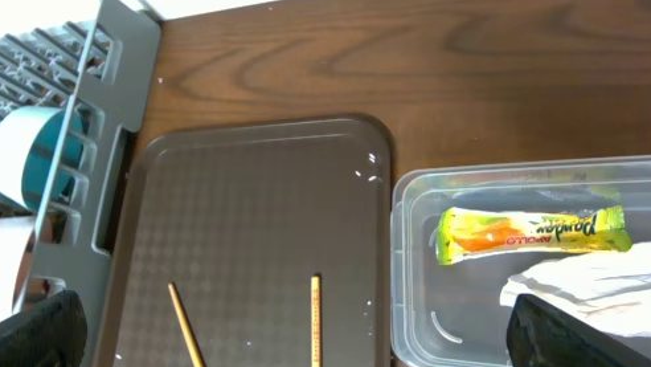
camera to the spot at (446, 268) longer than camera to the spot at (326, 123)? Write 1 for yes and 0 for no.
0

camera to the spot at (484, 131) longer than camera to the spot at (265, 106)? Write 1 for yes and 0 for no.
0

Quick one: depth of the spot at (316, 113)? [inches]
Approx. 18.0 inches.

